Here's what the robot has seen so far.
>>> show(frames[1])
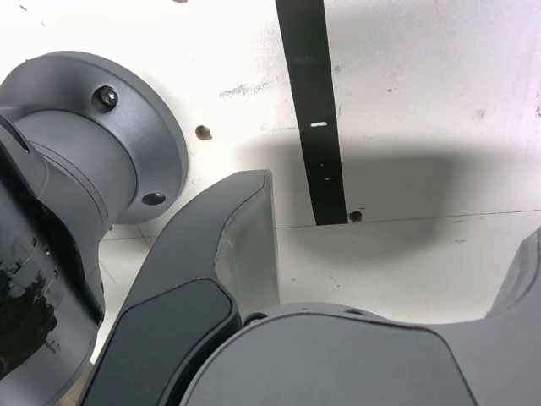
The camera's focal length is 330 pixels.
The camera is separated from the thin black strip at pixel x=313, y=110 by 17 centimetres.
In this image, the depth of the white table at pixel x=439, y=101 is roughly 16 centimetres.
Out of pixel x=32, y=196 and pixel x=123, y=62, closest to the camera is pixel x=32, y=196.
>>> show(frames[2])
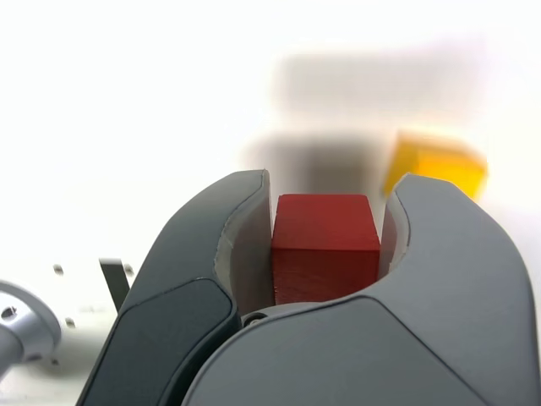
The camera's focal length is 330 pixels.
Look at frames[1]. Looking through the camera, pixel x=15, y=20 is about 16 centimetres away.
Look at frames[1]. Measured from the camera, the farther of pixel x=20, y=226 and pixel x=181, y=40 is pixel x=181, y=40.
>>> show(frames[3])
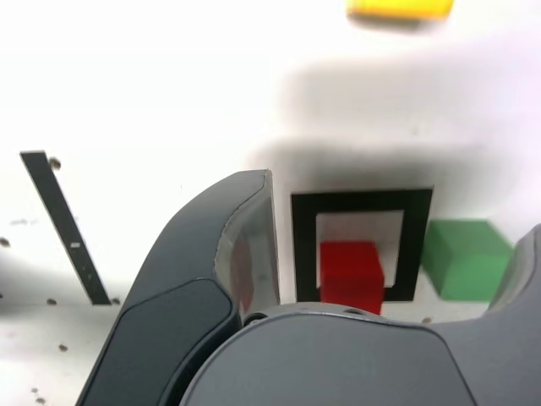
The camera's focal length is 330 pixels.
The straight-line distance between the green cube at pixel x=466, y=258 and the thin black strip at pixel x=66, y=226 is 29 centimetres.
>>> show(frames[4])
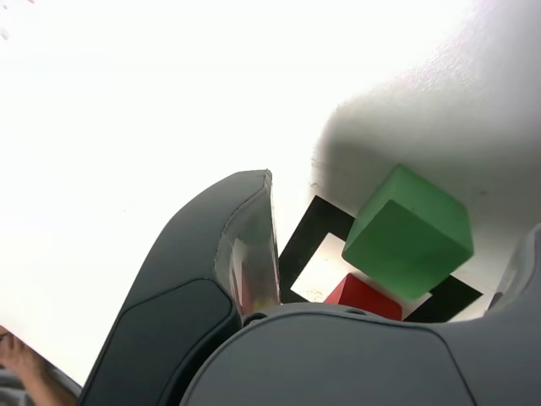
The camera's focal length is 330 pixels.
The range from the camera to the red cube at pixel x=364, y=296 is 20 centimetres.
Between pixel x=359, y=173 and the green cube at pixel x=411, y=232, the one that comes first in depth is the green cube at pixel x=411, y=232.
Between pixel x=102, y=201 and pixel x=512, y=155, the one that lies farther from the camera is pixel x=102, y=201.
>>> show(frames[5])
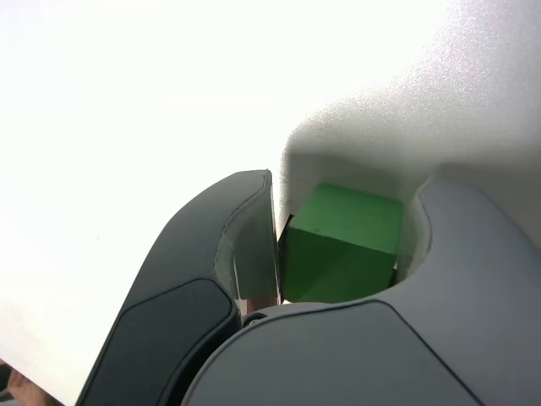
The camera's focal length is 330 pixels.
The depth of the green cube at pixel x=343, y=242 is 11 centimetres.
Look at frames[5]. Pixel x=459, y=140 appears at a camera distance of 12 centimetres.
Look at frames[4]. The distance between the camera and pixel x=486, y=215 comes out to 16 centimetres.
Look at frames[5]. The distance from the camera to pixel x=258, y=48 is 14 centimetres.
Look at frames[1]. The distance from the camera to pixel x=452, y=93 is 15 centimetres.
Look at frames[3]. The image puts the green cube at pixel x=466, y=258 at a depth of 20 centimetres.
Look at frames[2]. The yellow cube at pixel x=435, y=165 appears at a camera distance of 22 centimetres.
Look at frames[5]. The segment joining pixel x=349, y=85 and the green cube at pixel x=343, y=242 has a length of 6 centimetres.
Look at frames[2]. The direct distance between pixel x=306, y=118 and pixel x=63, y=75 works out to 16 centimetres.
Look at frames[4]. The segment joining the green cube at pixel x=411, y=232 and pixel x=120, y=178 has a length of 22 centimetres.
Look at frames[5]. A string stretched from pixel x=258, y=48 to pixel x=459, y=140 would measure 9 centimetres.
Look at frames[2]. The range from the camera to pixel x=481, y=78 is 19 centimetres.
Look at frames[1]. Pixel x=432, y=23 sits 14 centimetres from the camera.
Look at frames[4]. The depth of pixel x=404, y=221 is 14 centimetres.
